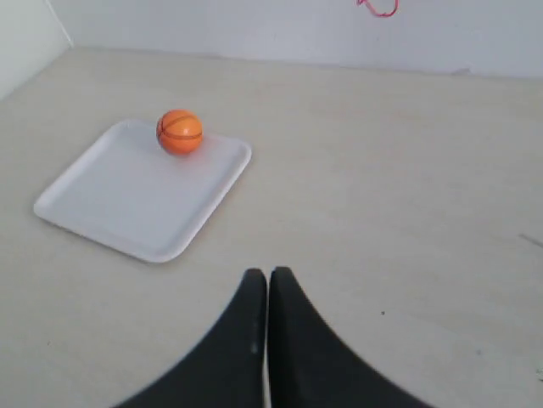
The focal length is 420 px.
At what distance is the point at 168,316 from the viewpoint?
0.408 metres

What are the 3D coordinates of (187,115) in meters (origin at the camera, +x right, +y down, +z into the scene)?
(-0.107, -0.093, 0.538)

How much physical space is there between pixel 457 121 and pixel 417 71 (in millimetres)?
117

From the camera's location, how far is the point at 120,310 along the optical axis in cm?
42.6

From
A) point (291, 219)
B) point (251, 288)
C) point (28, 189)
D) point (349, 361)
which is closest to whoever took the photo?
point (349, 361)

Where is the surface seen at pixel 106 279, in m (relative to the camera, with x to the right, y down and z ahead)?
(-0.179, 0.100, 0.461)

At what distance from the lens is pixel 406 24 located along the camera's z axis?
1.786 ft

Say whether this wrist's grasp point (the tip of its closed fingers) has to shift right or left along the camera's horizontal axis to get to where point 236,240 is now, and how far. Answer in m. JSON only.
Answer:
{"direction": "left", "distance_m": 0.037}

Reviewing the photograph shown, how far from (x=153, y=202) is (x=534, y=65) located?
493 millimetres

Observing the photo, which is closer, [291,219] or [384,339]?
[384,339]

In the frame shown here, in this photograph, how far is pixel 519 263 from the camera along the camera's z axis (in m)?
0.361

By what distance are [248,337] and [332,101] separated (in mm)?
546

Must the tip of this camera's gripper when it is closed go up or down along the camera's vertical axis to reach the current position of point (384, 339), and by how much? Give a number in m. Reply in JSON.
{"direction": "down", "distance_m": 0.092}

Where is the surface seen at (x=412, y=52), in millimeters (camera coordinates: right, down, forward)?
(192, -182, 568)

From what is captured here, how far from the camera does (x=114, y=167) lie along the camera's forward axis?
608mm

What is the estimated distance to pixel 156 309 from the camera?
41.7cm

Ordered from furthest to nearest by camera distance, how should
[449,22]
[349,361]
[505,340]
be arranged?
[449,22] → [505,340] → [349,361]

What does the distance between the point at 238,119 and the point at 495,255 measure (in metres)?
0.386

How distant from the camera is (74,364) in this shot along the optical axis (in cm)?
39.5

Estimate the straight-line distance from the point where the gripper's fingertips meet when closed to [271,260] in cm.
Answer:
31.0

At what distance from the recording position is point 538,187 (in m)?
0.410

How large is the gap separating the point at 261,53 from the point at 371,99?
0.220m

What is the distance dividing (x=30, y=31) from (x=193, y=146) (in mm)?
570

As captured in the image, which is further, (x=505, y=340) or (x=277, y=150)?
(x=277, y=150)

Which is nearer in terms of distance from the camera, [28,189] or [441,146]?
[441,146]

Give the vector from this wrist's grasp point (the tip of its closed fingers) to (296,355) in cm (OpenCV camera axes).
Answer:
(0.5, -0.2, -4.6)

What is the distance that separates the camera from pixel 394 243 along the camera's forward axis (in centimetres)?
40.5
